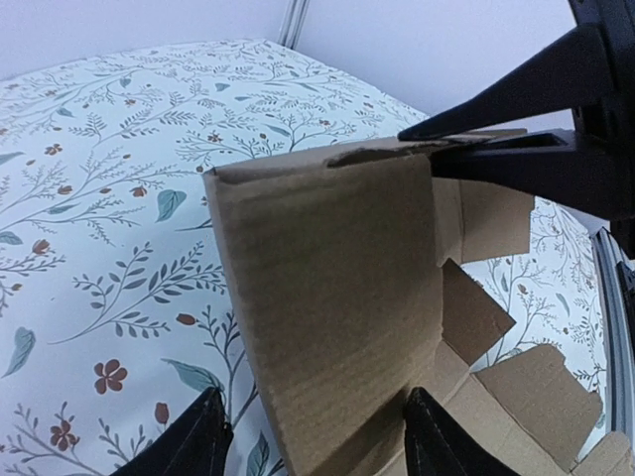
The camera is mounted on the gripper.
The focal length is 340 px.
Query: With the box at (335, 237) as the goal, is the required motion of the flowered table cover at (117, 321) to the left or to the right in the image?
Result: Right.
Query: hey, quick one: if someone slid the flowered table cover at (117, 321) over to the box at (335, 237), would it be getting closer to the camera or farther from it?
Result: Closer.
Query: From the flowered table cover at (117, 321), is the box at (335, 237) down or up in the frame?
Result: Up.
